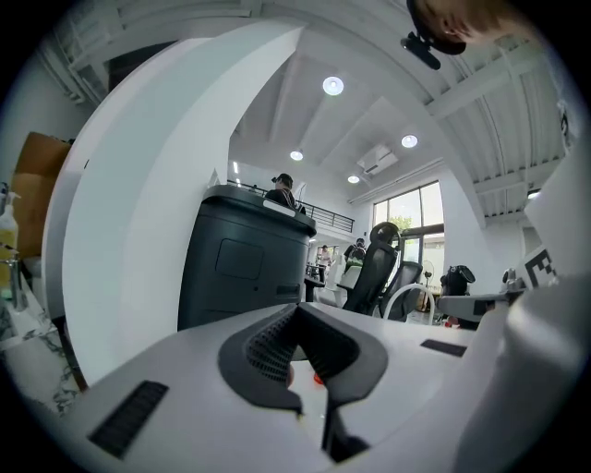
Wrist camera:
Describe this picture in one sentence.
A wide, round fisheye view past a gripper's black ridged fingers shows a large dark bin-like unit, office chairs and a few people in a bright room with a high ceiling.
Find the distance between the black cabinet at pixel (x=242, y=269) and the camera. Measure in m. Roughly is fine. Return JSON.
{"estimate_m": 0.5}
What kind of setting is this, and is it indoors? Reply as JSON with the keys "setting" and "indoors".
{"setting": "open office or workshop space", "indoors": true}
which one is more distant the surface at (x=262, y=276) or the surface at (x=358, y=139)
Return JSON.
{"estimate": "surface at (x=358, y=139)"}
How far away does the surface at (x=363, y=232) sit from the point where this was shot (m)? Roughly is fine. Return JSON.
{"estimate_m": 6.4}
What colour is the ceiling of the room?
The ceiling is white.
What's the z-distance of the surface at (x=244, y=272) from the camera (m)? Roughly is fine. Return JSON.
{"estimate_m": 0.5}
